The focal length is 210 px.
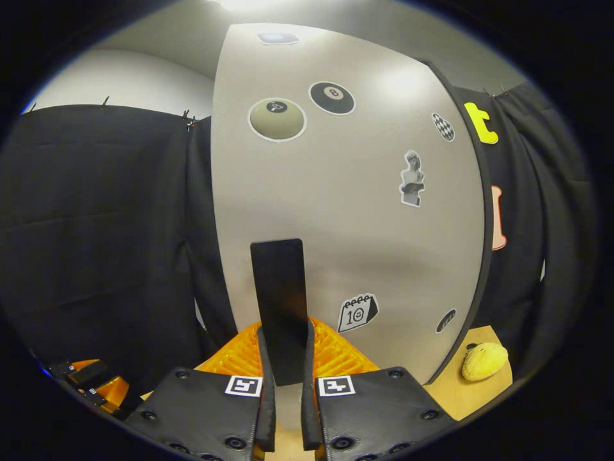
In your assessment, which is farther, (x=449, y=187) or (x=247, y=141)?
(x=449, y=187)

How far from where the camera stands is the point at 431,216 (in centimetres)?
20.1

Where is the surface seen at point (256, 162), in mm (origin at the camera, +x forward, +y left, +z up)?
(146, 38, 60)

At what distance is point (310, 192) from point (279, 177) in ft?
0.094

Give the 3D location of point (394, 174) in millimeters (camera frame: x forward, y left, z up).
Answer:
(183, -88, 63)

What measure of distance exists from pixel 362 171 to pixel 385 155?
3.8cm

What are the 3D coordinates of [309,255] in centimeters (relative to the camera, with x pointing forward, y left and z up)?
(16.1, -0.2, -2.2)

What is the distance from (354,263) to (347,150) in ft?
0.370

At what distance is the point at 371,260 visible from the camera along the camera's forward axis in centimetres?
17.7

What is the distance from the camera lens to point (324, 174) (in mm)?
164

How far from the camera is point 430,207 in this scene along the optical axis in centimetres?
20.0

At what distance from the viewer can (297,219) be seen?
15.8cm

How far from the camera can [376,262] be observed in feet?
0.589

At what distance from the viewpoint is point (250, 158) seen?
14.4 centimetres

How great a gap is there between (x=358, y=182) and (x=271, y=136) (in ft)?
0.283

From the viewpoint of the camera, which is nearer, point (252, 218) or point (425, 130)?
point (252, 218)

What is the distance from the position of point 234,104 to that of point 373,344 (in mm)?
305

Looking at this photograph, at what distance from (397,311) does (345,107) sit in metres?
0.248

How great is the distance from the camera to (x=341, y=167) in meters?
0.167

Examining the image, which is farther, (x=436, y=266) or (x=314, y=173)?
(x=436, y=266)

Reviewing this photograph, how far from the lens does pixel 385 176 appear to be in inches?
7.08
